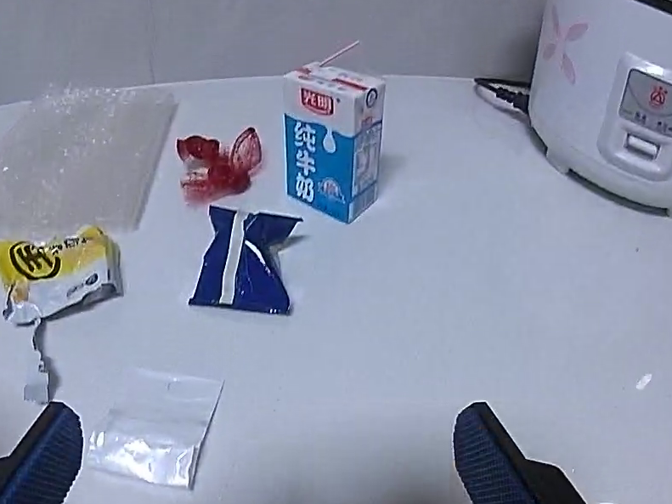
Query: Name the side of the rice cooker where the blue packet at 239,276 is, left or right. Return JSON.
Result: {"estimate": "left"}
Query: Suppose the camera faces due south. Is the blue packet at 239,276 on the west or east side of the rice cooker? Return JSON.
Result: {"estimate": "east"}
